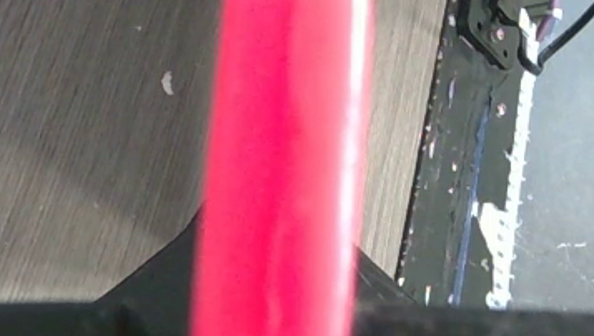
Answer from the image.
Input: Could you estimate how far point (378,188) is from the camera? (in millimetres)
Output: 427 millimetres
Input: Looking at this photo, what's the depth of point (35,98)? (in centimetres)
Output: 26.7 centimetres
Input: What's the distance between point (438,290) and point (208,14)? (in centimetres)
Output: 23.8 centimetres
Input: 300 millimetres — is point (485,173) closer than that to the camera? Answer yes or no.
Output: no
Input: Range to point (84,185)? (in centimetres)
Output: 28.1 centimetres
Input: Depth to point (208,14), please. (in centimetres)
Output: 33.2 centimetres
